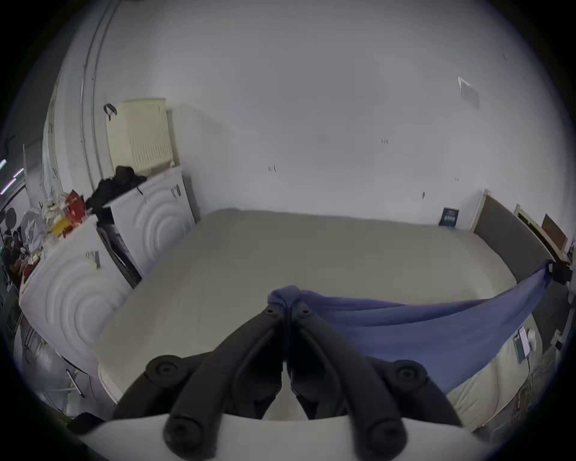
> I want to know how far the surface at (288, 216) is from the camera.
I'd estimate 1015 mm.
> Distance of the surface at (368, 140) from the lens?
The depth is 774 mm.
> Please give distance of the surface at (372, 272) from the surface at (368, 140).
approx 687 mm
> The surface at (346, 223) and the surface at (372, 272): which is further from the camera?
The surface at (346, 223) is the farther one.
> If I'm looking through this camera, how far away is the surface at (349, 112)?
It's 713 mm away.
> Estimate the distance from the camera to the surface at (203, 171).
That's 1033 mm.
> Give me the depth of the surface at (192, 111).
That's 804 mm.
